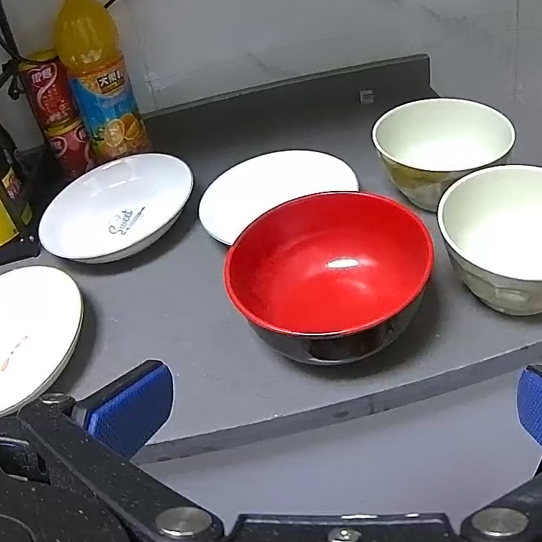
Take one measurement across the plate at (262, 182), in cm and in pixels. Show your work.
True span ≈ 16.4 cm
Edge pixels: (199, 219), (338, 159)
Span in pixels = √((338 − 199)² + (219 − 159)²) = 151 px
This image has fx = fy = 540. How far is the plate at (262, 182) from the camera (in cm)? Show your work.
Distance from the camera = focal length × true span ÷ span in pixels = 540 × 16.4 ÷ 151 = 58.6 cm
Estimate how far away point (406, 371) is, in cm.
39.8
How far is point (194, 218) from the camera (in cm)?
58.4
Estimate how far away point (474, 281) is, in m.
0.396
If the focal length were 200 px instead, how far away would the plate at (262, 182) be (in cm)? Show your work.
Distance from the camera = focal length × true span ÷ span in pixels = 200 × 16.4 ÷ 151 = 21.7 cm
